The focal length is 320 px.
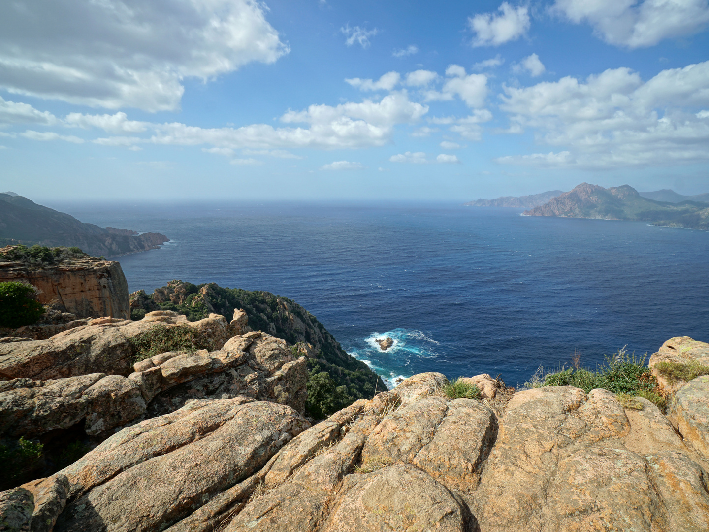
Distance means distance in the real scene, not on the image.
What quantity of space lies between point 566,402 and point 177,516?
1335 cm

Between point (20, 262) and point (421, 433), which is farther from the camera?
point (20, 262)

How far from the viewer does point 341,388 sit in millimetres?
37539

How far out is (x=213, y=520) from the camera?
855cm

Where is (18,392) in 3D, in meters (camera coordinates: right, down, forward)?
(-12.80, 4.92, 12.95)

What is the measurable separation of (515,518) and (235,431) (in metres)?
8.84

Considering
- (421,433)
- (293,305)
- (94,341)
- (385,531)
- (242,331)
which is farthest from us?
(293,305)

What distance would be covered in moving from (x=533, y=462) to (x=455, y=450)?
2402 millimetres

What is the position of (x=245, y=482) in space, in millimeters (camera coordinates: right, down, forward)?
(-3139, 6385, 9521)

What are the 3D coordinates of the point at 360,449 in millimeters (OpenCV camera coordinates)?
(250, 6141, 10587)

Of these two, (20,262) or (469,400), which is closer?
(469,400)

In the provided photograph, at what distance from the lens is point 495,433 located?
11028 mm

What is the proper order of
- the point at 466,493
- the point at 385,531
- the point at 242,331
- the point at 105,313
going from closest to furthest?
the point at 385,531, the point at 466,493, the point at 242,331, the point at 105,313

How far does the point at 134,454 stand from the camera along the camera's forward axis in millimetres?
10344

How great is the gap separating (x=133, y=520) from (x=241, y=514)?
8.67 feet

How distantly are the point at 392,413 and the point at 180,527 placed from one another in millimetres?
7023

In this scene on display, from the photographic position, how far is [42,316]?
73.0 ft

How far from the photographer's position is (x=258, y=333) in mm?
21865

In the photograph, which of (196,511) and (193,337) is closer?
(196,511)

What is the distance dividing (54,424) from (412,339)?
7175cm

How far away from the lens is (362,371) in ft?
193

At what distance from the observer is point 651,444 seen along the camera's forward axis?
9.85m

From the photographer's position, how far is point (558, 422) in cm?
1093
